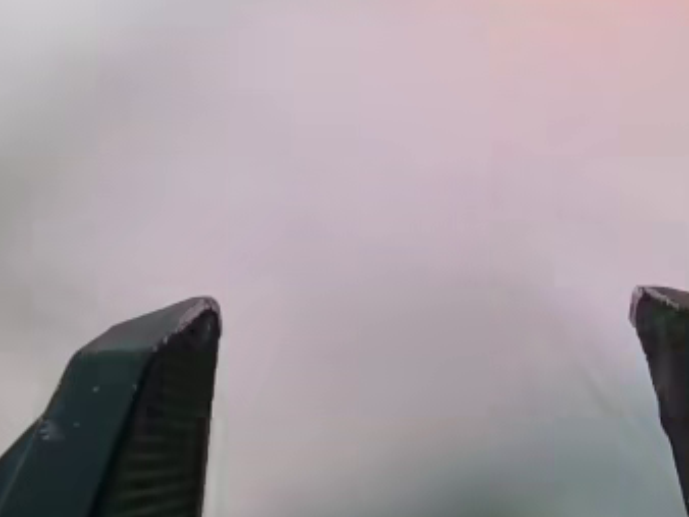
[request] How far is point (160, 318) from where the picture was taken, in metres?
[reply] Estimated at 0.095 m.
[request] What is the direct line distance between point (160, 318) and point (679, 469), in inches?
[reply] Roughly 2.5 in.
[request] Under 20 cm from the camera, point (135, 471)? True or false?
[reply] true
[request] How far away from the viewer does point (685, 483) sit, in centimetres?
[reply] Maybe 9.0 cm.
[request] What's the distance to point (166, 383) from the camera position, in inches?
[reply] About 3.0 in.
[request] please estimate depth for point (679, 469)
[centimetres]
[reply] It's 9.1 cm away.
